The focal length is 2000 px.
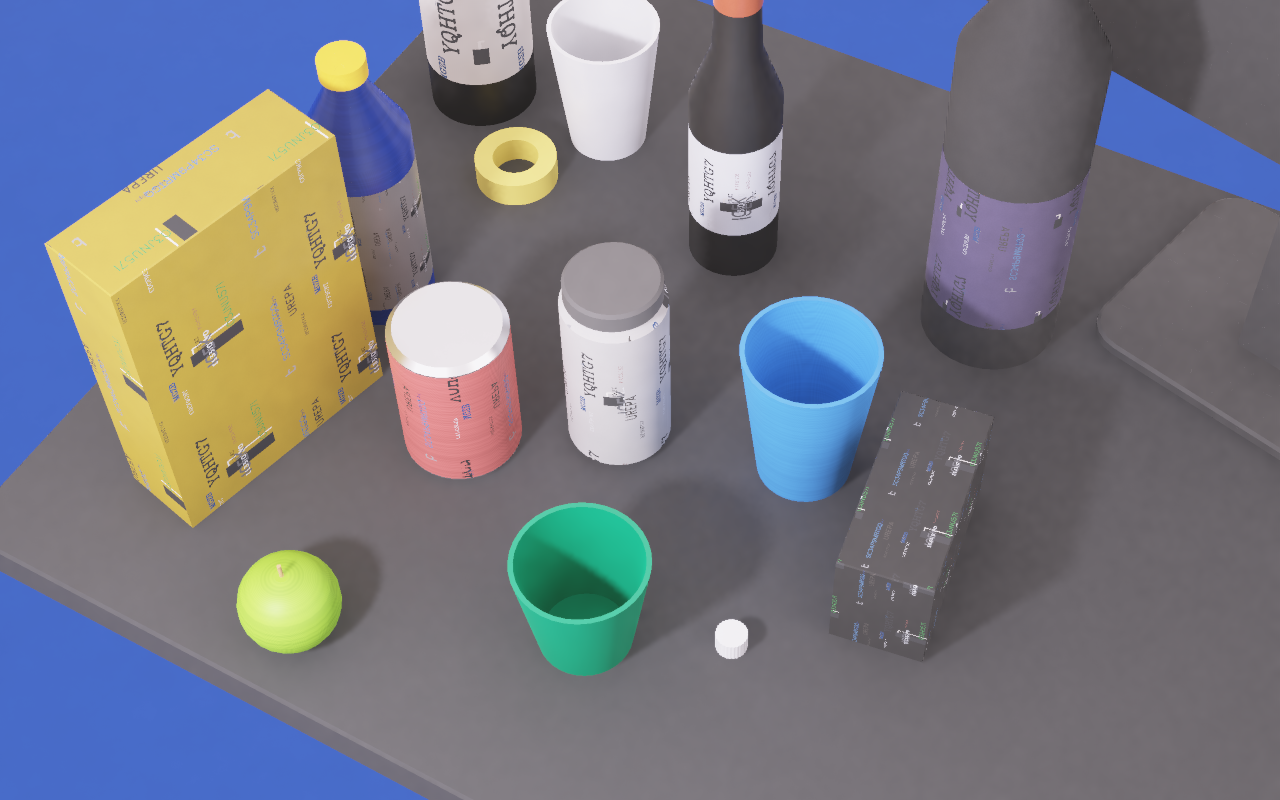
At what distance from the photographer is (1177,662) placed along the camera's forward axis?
1.153 m

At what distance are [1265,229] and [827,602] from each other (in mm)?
420

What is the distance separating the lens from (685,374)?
1290mm

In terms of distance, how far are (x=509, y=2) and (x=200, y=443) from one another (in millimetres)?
383

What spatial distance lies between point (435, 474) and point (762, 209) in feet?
0.898

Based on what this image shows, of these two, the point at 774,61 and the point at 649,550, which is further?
the point at 774,61

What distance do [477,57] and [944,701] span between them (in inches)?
21.81

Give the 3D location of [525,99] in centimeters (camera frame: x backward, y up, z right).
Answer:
(-143.5, 21.6, -8.2)

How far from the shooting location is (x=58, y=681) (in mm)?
2180

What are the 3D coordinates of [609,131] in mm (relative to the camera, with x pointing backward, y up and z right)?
(-1382, 186, -21)

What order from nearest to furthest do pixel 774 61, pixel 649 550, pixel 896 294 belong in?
pixel 649 550 → pixel 896 294 → pixel 774 61

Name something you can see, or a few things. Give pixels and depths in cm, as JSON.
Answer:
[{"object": "jar", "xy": [616, 352], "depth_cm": 115.2}]

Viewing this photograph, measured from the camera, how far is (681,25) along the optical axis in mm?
1493

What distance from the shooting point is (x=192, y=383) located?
1.146 metres

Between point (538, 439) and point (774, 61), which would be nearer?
point (538, 439)

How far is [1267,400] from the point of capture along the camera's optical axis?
4.115ft

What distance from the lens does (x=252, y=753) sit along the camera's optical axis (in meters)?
2.121

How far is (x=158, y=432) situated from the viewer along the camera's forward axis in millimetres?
1147
